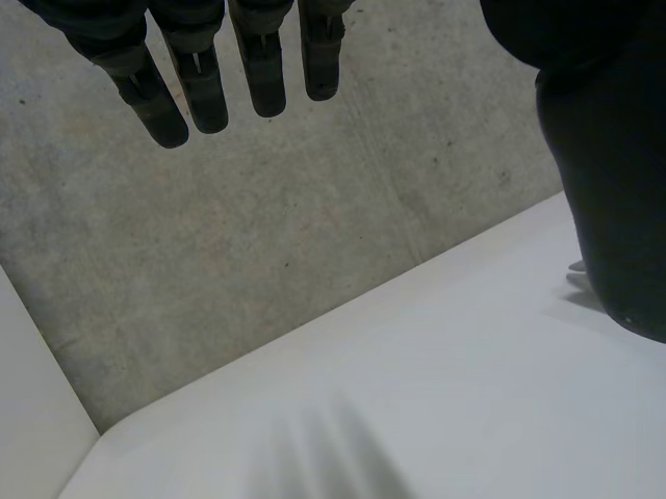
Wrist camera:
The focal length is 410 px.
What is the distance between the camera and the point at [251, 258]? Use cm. 63.9 cm
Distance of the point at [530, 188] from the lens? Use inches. 29.3 in
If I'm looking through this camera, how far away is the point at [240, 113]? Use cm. 62.6 cm
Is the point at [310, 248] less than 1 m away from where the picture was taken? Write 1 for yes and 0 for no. 1
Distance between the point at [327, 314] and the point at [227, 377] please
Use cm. 18.0 cm
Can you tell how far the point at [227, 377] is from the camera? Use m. 0.567 m
